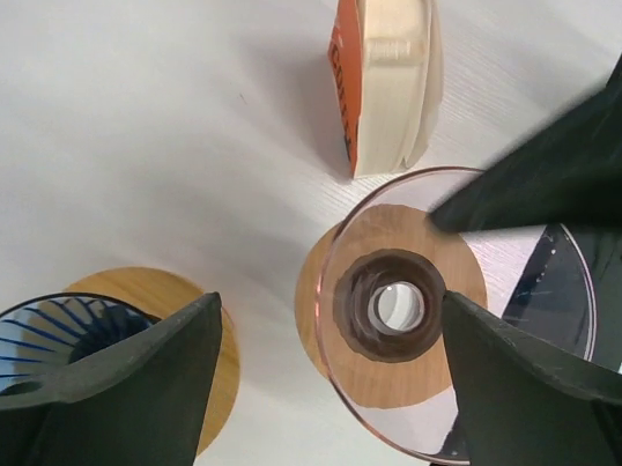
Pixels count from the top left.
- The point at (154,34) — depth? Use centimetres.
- Around 42.3 centimetres.
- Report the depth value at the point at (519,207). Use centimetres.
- Somewhere near 8.9 centimetres.
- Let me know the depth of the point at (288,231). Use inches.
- Estimated at 16.3 inches.
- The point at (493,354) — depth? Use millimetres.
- I'd estimate 100 millimetres.
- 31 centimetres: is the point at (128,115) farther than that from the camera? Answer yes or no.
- Yes
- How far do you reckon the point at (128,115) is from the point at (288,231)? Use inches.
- ~6.9 inches
